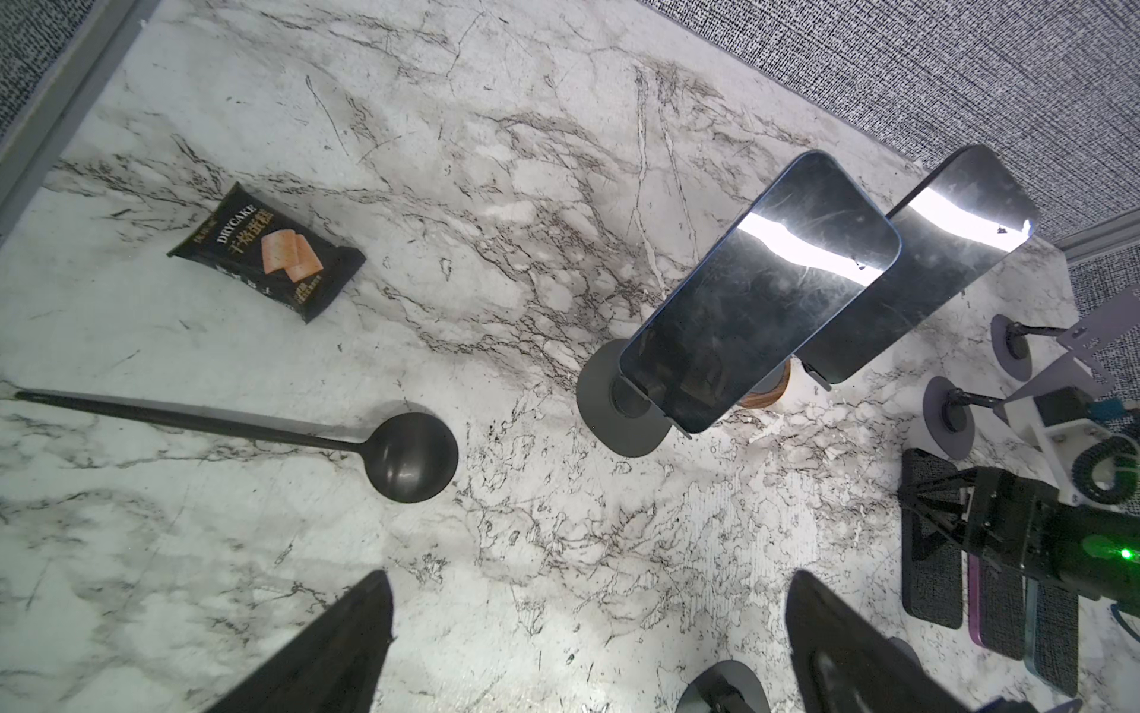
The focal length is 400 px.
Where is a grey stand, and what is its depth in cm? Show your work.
Position in the image: (623, 417)
Edge pixels: (591, 356), (645, 454)
Size in pixels = sqrt((645 - 591)^2 + (454 - 356)^2) = 112 px
True size: about 7.9 cm
Distance = focal length * true size / size in pixels = 400 * 7.9 / 112 = 28.2 cm
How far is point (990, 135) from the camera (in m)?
0.523
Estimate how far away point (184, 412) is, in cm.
20.9
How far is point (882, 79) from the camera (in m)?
0.479
